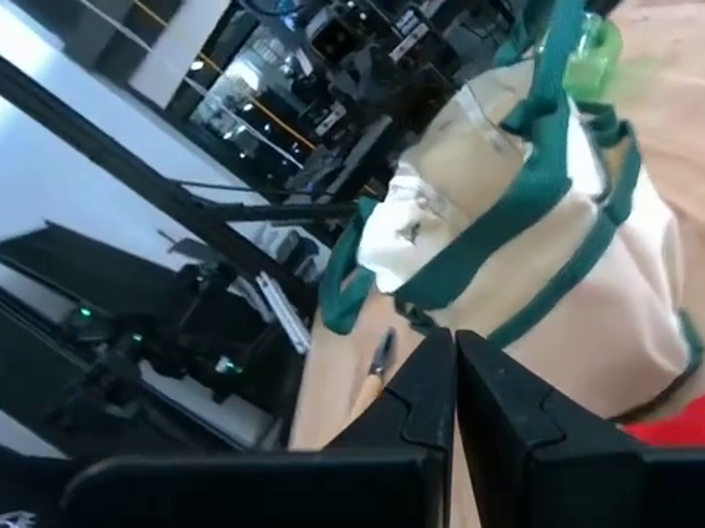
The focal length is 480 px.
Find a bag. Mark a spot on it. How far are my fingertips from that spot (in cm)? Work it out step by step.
Where the fingertips would meet: at (460, 346), depth ≈ 10.9 cm
Bag: at (514, 242), depth ≈ 19.3 cm
Ahead = object depth - fingertip depth = 19.3 - 10.9 = 8.4 cm
Right of the fingertips ≈ 3.0 cm
Down from the fingertips ≈ -2.8 cm
Straight-line distance = √(ahead² + right² + down²) = √(8.4² + 3.0² + (-2.8)²) = 9.3 cm
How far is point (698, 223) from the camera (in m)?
0.297
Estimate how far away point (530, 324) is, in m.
0.196
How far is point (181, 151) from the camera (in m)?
3.870
